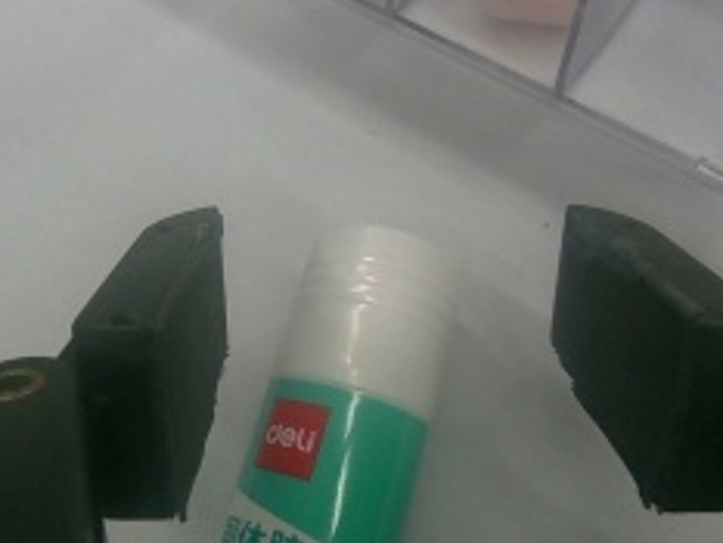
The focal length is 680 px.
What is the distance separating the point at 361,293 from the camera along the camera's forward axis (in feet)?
0.331

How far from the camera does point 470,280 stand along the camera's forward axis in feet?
0.414

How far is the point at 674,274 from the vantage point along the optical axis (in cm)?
7.9

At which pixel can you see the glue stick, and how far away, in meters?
[339,435], 0.092 meters

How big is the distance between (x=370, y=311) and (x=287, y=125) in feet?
0.194

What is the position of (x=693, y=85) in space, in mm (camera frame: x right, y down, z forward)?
(68, -38, 138)

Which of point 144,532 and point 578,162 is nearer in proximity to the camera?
point 144,532

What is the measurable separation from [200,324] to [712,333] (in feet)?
0.190

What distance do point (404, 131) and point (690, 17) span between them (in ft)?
0.219

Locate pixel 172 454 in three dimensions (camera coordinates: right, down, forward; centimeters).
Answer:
(-2.1, 2.0, 7.3)

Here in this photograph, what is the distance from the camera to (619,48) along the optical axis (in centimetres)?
14.3

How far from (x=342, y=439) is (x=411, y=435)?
1.1 centimetres

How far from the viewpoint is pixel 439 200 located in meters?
0.133

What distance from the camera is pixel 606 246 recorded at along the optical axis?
0.282ft

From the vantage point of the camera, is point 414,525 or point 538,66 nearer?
point 414,525

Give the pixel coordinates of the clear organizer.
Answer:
[681, 63]

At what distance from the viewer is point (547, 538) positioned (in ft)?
0.355

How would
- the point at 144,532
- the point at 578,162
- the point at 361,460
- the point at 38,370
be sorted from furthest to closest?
the point at 578,162
the point at 144,532
the point at 361,460
the point at 38,370

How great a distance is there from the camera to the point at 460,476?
4.44 inches
